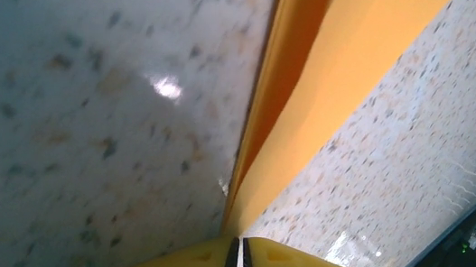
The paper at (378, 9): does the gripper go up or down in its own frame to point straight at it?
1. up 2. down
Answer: 1. up
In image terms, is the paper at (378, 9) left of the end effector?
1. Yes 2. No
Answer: 2. No
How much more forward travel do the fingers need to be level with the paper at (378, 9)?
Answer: 2.0 centimeters
